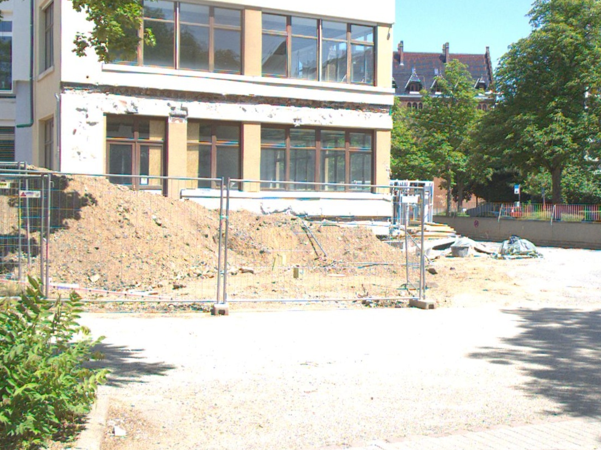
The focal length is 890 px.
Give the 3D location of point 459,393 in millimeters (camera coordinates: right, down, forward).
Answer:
(1397, 1422, 7725)

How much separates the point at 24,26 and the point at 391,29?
14856mm

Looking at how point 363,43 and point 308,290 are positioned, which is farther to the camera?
point 363,43

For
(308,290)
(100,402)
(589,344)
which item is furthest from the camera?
(308,290)

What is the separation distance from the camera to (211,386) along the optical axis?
26.7 ft

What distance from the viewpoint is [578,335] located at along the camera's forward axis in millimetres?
11511

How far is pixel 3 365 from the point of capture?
5634 millimetres

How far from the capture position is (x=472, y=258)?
2929cm

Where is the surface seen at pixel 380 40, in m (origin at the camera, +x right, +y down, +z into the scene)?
(3.31, -7.32, 36.67)

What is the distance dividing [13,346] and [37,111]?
1271 inches

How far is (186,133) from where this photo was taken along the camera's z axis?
33.4 m

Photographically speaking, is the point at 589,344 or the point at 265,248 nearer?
the point at 589,344

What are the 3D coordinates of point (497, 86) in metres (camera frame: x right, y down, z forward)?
(11.20, -7.53, 49.62)

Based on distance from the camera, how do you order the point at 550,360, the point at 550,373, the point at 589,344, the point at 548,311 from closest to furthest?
the point at 550,373 → the point at 550,360 → the point at 589,344 → the point at 548,311

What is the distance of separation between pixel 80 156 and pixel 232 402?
1010 inches

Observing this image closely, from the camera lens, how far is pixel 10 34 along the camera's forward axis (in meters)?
37.0

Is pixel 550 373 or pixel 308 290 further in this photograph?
pixel 308 290

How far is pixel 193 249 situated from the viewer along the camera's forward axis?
21.0 meters

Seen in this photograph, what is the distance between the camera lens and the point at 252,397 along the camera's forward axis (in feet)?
25.0

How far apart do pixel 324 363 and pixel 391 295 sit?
25.3ft

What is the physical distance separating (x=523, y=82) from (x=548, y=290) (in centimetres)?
2704

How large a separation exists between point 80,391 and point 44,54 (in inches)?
1252

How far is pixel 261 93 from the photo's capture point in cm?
3448
